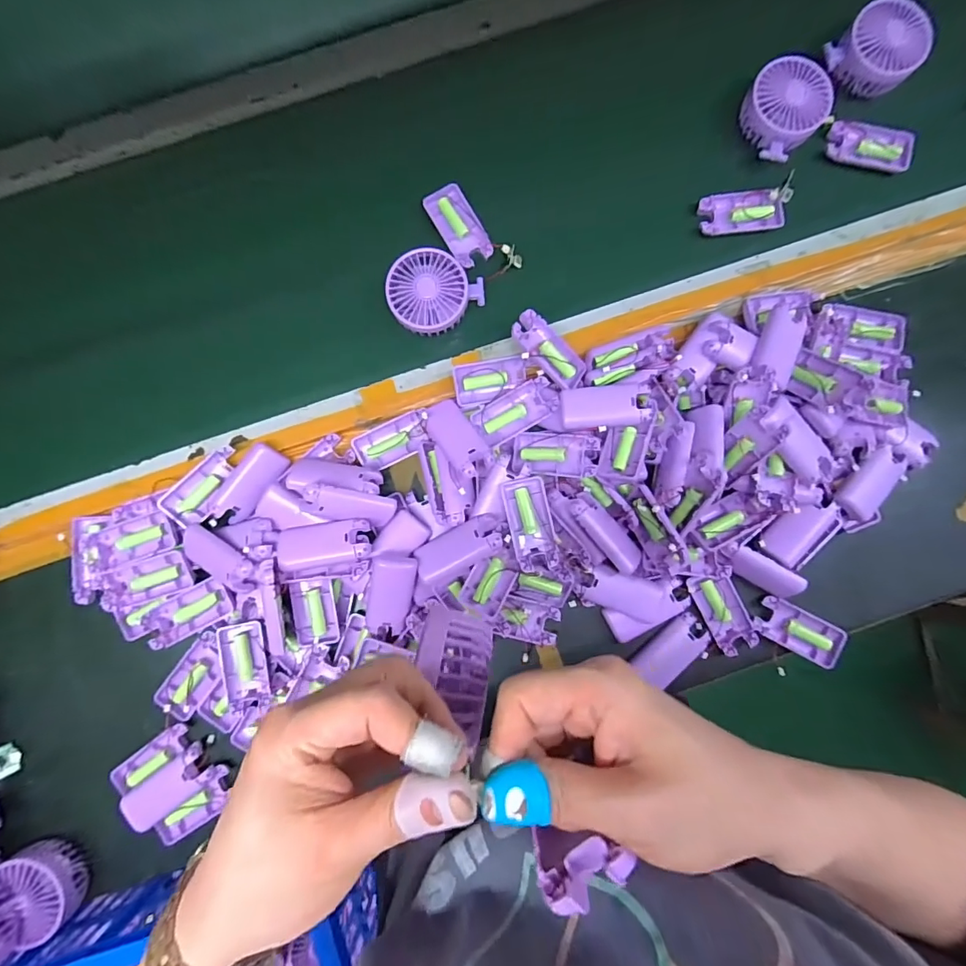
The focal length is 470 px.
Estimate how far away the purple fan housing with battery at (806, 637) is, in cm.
52.4
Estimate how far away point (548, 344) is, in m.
0.510
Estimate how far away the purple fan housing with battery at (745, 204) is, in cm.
54.1
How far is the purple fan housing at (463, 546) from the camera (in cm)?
49.6
